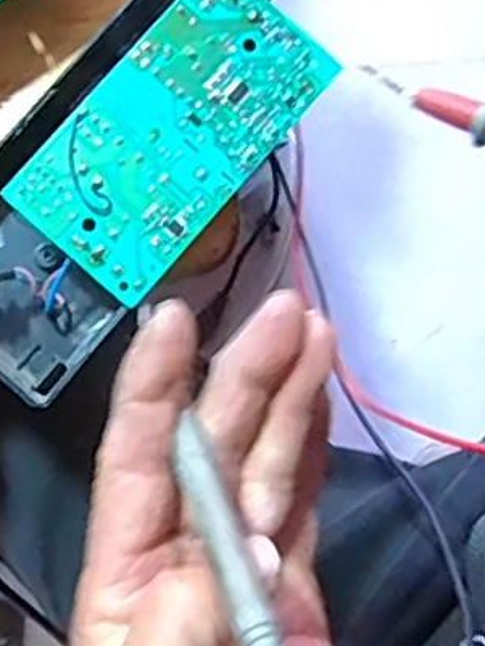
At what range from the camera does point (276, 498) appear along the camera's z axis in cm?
29.1

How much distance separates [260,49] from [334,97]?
0.56m

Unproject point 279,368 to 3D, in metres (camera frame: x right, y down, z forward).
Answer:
(0.011, 0.013, 0.282)

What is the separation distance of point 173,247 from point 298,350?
9.1cm

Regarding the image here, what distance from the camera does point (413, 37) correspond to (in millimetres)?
999

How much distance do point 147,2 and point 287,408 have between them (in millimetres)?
195

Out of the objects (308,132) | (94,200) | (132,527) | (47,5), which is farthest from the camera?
(308,132)

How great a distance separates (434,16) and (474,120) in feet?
2.65

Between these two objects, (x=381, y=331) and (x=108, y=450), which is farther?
(x=381, y=331)

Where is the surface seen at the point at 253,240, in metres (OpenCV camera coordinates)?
(0.011, -0.082, 0.920)

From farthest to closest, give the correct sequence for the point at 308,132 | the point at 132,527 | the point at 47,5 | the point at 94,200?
the point at 308,132
the point at 47,5
the point at 94,200
the point at 132,527

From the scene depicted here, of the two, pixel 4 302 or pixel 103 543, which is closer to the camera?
pixel 103 543

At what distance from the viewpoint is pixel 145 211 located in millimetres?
350

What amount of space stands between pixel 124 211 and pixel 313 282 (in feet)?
1.78

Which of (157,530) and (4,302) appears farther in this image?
(4,302)

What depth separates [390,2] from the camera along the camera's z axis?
1.00m

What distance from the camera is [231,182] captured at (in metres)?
0.36

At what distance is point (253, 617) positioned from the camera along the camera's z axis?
0.23 metres

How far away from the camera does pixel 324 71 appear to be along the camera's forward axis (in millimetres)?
361

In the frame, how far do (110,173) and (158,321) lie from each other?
0.330 ft

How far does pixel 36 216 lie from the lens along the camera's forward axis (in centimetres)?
34.4

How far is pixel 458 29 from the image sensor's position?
1.00 meters

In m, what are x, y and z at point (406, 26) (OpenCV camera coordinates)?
(0.179, -0.323, 0.999)
